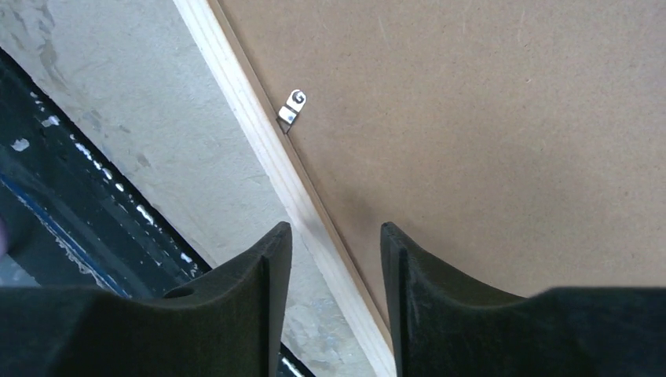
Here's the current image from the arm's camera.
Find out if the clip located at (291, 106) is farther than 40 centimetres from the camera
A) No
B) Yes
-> A) No
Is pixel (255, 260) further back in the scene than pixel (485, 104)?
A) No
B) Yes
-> A) No
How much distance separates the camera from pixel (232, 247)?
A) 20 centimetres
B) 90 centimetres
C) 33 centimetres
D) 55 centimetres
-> A) 20 centimetres
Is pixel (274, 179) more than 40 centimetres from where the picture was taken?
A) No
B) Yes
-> A) No
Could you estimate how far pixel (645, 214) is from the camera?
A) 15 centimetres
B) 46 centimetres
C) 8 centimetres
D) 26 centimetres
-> A) 15 centimetres
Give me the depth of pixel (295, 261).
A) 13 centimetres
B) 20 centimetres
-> B) 20 centimetres
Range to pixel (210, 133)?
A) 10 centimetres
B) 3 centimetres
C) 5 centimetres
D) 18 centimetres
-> D) 18 centimetres
